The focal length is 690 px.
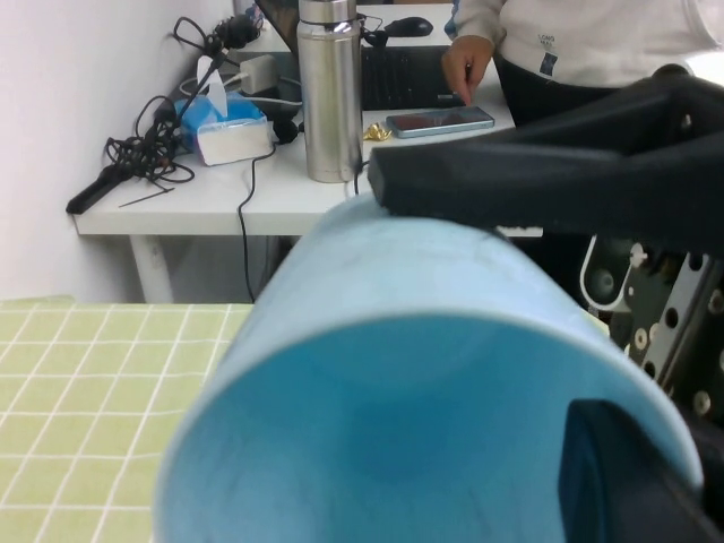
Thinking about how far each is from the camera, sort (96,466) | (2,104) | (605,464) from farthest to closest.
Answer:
(2,104) → (96,466) → (605,464)

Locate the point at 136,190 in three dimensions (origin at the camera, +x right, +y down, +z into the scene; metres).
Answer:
(-0.317, -0.123, 0.963)

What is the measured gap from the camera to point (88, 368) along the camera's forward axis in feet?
1.938

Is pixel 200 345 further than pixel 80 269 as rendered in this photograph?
No

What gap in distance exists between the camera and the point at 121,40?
1.039m

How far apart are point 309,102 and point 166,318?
0.391m

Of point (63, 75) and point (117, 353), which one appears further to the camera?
point (63, 75)

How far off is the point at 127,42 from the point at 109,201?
0.288 meters

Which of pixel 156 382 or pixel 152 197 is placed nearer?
pixel 156 382

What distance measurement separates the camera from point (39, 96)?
834 mm

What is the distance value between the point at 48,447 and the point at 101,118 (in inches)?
23.94

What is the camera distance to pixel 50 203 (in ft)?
2.841

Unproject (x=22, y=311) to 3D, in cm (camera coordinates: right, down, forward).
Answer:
(-33.2, 3.2, 67.3)

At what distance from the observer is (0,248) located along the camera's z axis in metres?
0.768

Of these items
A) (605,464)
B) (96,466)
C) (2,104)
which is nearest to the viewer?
(605,464)

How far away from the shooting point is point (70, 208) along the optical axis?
2.952ft

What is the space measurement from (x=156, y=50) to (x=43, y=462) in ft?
2.810

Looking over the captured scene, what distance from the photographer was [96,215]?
2.972 ft

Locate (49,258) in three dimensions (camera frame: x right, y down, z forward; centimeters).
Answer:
(-39.4, -2.5, 86.7)

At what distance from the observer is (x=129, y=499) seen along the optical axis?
467 millimetres

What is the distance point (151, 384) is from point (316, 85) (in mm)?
482

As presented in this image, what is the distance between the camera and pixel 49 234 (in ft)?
2.839

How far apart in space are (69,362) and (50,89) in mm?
423
